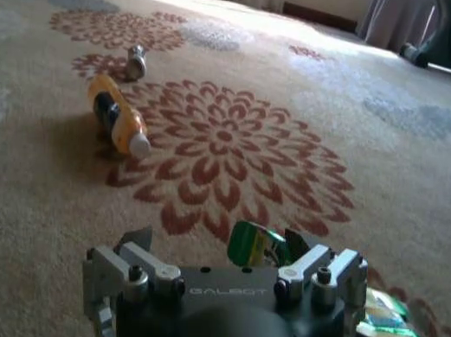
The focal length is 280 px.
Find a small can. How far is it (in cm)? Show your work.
Position in the image: (135, 62)
Edges: (136, 45), (136, 79)
Size in the image = 79 − 45 = 34 px
Physical size ≈ 9.4 cm
Depth = focal length × physical size / size in the image = 280 × 9.4 / 34 = 77.4 cm
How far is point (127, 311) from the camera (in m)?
0.128
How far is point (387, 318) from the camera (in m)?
0.330
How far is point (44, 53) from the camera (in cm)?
84.6
